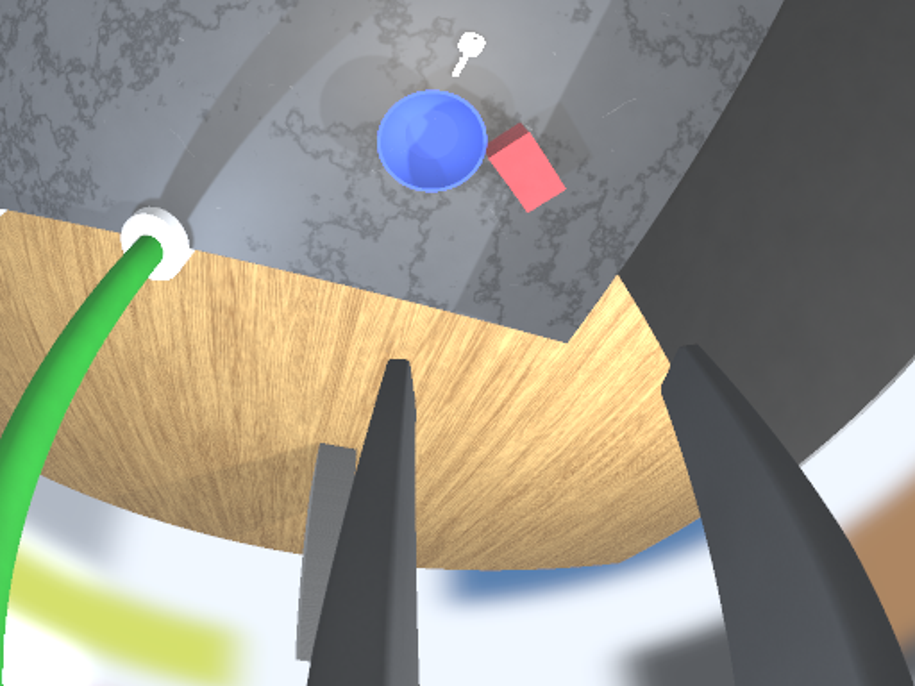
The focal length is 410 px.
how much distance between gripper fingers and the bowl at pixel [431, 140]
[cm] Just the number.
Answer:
31.0
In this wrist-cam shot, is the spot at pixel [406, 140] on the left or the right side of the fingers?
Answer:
left
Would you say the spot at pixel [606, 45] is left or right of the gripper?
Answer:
right
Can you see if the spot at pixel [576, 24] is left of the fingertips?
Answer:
no
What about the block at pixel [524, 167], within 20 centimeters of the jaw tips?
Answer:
no
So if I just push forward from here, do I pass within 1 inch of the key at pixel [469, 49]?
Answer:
no
